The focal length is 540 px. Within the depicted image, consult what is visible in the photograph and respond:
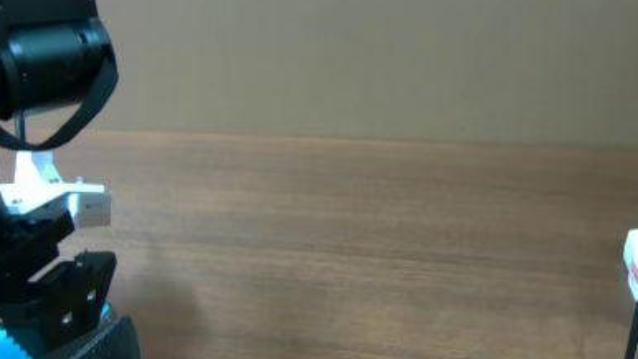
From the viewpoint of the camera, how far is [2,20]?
0.945ft

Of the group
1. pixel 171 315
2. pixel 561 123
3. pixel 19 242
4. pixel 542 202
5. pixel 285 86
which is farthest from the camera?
pixel 285 86

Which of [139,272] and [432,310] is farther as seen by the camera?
[139,272]

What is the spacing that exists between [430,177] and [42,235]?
0.357 metres

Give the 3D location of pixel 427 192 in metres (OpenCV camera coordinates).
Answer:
(0.108, 0.013, 0.524)

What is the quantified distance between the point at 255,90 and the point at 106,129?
217mm

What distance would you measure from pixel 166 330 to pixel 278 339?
8.0 centimetres

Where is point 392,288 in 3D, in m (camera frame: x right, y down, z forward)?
(0.056, 0.081, 0.401)

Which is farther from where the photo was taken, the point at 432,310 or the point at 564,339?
the point at 432,310

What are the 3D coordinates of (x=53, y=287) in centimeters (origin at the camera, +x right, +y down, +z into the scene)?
(-13.4, 5.5, 30.0)

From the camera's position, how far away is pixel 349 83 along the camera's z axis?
63.2 centimetres

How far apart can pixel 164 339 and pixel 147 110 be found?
0.403 metres

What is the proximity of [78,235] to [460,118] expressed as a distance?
16.15 inches

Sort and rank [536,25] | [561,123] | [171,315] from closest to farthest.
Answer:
[171,315] → [536,25] → [561,123]

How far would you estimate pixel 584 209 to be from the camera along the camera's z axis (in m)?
0.473

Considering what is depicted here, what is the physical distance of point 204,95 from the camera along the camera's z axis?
68.6 centimetres

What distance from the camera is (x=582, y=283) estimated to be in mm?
383

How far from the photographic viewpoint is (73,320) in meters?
0.319

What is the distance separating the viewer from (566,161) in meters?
0.561

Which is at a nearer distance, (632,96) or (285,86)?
(632,96)

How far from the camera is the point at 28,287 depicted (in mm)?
299

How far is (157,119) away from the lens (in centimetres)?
71.9

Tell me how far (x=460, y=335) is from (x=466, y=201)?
180mm
